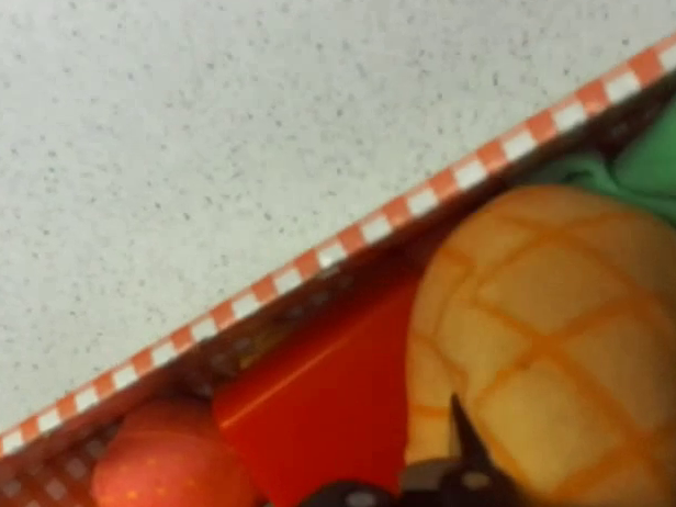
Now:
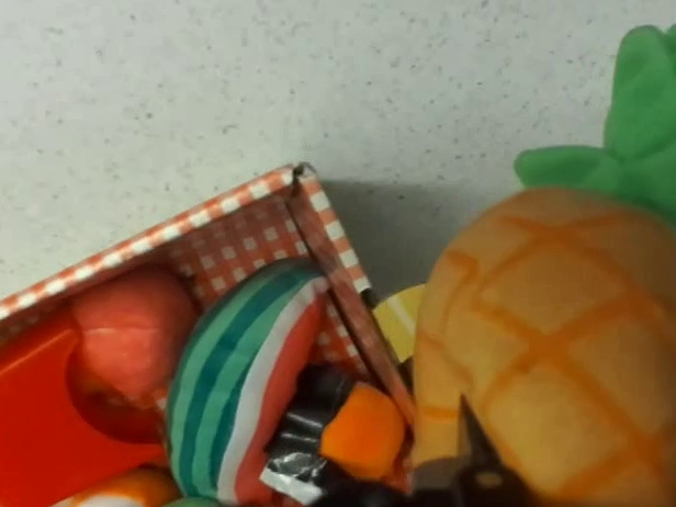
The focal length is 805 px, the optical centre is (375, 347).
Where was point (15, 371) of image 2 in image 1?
[338, 345]
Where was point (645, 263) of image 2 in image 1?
moved
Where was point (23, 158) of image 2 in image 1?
[298, 62]
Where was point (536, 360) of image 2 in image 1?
moved
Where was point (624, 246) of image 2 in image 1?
moved
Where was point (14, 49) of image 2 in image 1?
out of view
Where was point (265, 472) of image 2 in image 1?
out of view
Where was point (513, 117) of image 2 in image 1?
out of view
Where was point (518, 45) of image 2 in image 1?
out of view
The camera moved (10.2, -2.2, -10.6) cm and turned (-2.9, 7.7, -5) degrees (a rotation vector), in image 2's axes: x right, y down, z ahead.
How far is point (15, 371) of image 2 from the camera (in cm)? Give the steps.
Match in image 1: (338, 345)
Lens distortion: small
Corrected for the turn = (338, 345) rotated by (2.9, -7.7, 5) degrees = (230, 296)
Shift in x = 230 − 15 = 215 px
Pixels from centre = 230 − 375 = -145 px
Depth = (focal length × move right − pixels from centre × move ahead) / shift = (805 × 10.2 − (-145) × (-10.6)) / 215 = (8211 − 1537) / 215 = 6674 / 215 = 31.0 cm
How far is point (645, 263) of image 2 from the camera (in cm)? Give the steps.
Match in image 1: it moved, so can't triangulate
Estimated depth ≈ 14.1 cm
